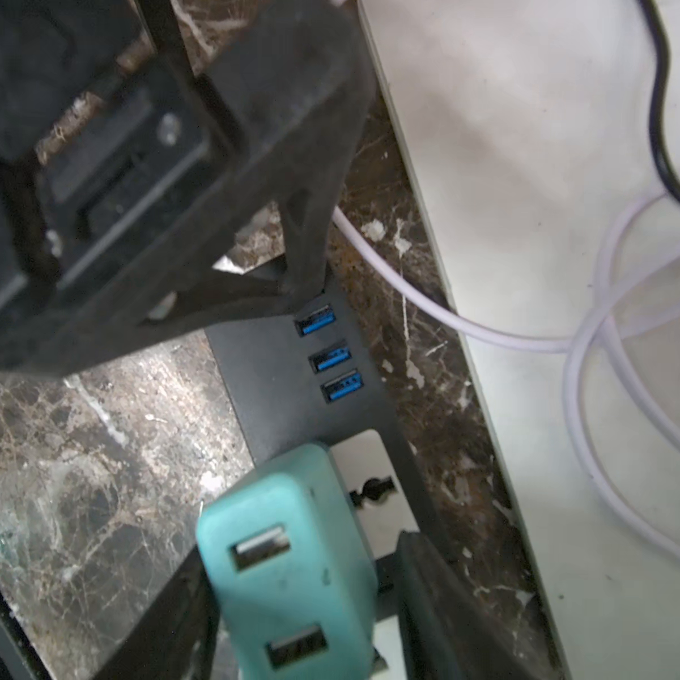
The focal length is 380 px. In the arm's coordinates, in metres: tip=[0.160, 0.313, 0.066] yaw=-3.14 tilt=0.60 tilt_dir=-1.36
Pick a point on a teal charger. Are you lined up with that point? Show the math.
Teal charger: at (285, 559)
Spot straight below the gripper: (312, 555)
Gap right in the picture: about -0.002 m
Gap up in the picture: about 0.008 m
Picture right, in the arm's axes = (cos(yaw), sin(yaw)) = (cos(-3.14), sin(-3.14)) = (-1.000, -0.002)
Picture up, in the arm's axes = (-sin(yaw), cos(yaw)) = (0.002, -1.000)
Move = gap right * picture right + gap up * picture up = -0.002 * (-1.000, -0.002) + 0.008 * (0.002, -1.000) = (0.002, -0.008) m
Goal = tip + move = (0.160, 0.313) + (0.002, -0.008) = (0.162, 0.305) m
Distance to move = sqrt(0.002^2 + (-0.008)^2) = 0.008 m
Lined up (within 0.02 m)? 0.008 < 0.02, so yes
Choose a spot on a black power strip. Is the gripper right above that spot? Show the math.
Black power strip: at (279, 378)
Spot straight below the gripper: (312, 555)
Gap right in the picture: about -0.014 m
Gap up in the picture: about 0.042 m
Picture right, in the arm's axes = (cos(yaw), sin(yaw)) = (cos(-3.14), sin(-3.14)) = (-1.000, -0.002)
Picture up, in the arm's axes = (-sin(yaw), cos(yaw)) = (0.002, -1.000)
Move = gap right * picture right + gap up * picture up = -0.014 * (-1.000, -0.002) + 0.042 * (0.002, -1.000) = (0.014, -0.042) m
Goal = tip + move = (0.160, 0.313) + (0.014, -0.042) = (0.174, 0.271) m
Distance to move = sqrt(0.014^2 + (-0.042)^2) = 0.044 m
Lined up (within 0.02 m)? 0.044 >= 0.02, so no
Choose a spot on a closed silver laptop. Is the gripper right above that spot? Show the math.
Closed silver laptop: at (534, 177)
Spot straight below the gripper: (312, 555)
Gap right in the picture: about 0.073 m
Gap up in the picture: about 0.109 m
Picture right, in the arm's axes = (cos(yaw), sin(yaw)) = (cos(-3.14), sin(-3.14)) = (-1.000, -0.002)
Picture up, in the arm's axes = (-sin(yaw), cos(yaw)) = (0.002, -1.000)
Move = gap right * picture right + gap up * picture up = 0.073 * (-1.000, -0.002) + 0.109 * (0.002, -1.000) = (-0.073, -0.109) m
Goal = tip + move = (0.160, 0.313) + (-0.073, -0.109) = (0.087, 0.204) m
Distance to move = sqrt((-0.073)^2 + (-0.109)^2) = 0.131 m
Lined up (within 0.02 m)? 0.131 >= 0.02, so no
